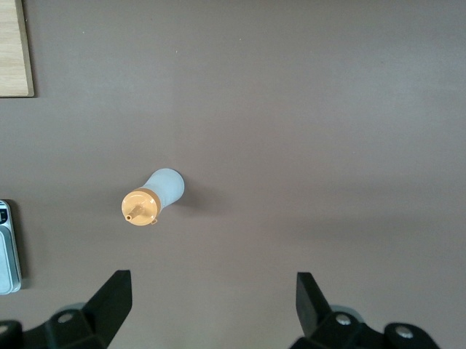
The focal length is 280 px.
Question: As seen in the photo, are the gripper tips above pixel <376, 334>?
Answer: yes

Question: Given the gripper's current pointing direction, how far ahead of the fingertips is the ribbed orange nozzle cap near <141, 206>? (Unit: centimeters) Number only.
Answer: 24.3

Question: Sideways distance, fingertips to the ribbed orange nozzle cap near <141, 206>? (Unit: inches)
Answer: 4.8 left

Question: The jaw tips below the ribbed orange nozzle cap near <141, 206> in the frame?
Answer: yes

